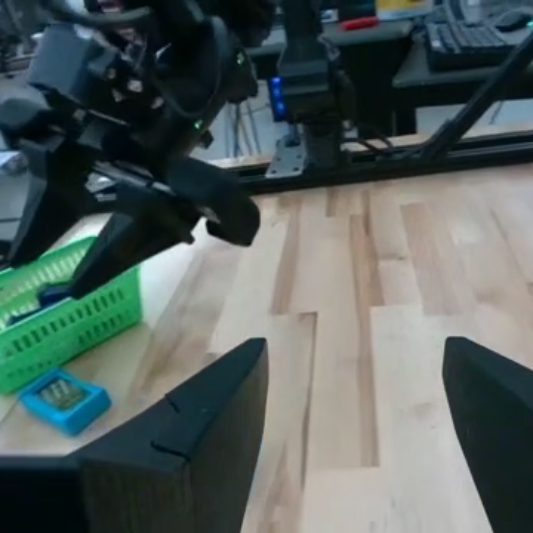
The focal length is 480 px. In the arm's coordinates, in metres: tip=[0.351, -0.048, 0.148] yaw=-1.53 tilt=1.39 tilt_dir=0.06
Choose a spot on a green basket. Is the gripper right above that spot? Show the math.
Green basket: pixel (9, 354)
Going straight down, the gripper lands: below the image
Offset right in the image ≈ -0.260 m
Offset up in the image ≈ 0.191 m
Image right, in the arm's axes = (cos(yaw), sin(yaw)) = (cos(-1.53), sin(-1.53)) = (0.041, -0.999)
Image up, in the arm's axes = (-sin(yaw), cos(yaw)) = (0.999, 0.041)
Move = offset right · image right + offset up · image up = -0.260 · (0.041, -0.999) + 0.191 · (0.999, 0.041) = (0.180, 0.268) m
New position = tip + move = (0.351, -0.048) + (0.180, 0.268) = (0.531, 0.220) m
Length of the move = √(0.180² + 0.268²) = 0.323 m
Lined up (within 0.02 m)? 0.323 ≥ 0.02, so no
